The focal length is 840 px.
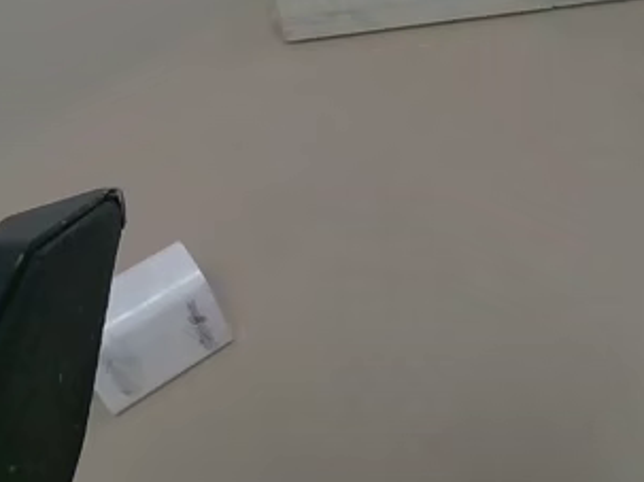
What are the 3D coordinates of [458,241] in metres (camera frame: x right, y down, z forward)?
(0.046, 0.000, 0.283)

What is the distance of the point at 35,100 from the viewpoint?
39.2 centimetres

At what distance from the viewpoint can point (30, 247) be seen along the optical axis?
0.077 meters

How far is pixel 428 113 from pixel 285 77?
71 mm

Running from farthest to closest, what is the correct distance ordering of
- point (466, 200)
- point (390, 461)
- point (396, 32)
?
point (396, 32) > point (466, 200) > point (390, 461)

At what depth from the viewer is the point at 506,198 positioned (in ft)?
0.953

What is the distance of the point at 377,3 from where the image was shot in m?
0.361

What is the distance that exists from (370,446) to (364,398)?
16 mm

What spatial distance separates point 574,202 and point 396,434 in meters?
0.102

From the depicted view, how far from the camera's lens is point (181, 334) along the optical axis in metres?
0.261

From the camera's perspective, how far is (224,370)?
10.53 inches

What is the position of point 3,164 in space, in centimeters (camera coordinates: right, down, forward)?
(-13.9, -3.4, 36.4)

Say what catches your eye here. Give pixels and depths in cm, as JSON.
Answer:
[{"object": "charger", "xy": [158, 328], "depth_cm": 25.6}]

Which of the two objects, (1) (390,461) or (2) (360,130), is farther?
(2) (360,130)

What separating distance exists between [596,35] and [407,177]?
0.345 feet

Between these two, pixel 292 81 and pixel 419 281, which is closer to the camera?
pixel 419 281

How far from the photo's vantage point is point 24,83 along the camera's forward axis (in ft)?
1.325

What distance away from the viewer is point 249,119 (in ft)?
1.146
